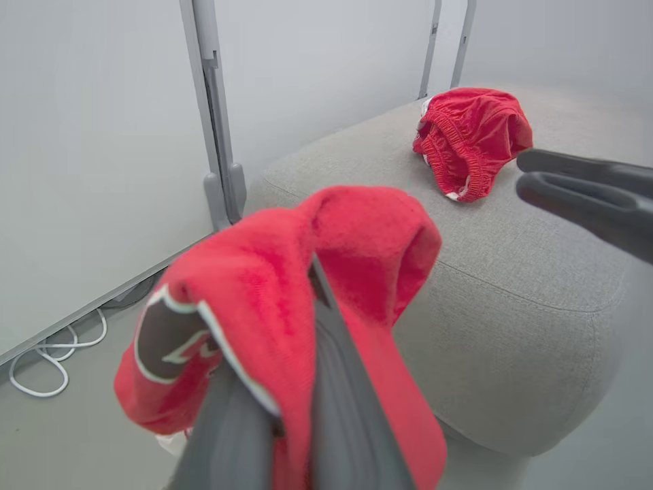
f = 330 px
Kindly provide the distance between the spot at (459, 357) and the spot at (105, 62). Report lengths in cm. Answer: Straight line: 69.8 cm.
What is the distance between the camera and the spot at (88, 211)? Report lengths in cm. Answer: Somewhere near 58.8 cm.
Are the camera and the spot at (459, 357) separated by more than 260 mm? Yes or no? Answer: yes
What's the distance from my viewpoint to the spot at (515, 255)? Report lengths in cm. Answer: The depth is 37.7 cm.
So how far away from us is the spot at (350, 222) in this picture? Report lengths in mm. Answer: 112 mm from the camera.
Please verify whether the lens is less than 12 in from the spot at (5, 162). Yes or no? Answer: no
